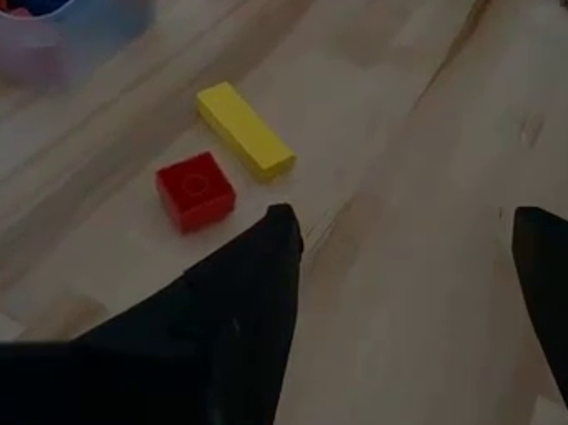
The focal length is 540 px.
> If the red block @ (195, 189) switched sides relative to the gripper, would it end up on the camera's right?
yes
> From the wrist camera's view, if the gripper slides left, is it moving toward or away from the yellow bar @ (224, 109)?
toward
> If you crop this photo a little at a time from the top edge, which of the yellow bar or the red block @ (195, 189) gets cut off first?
the yellow bar
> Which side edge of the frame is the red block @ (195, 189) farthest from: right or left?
right
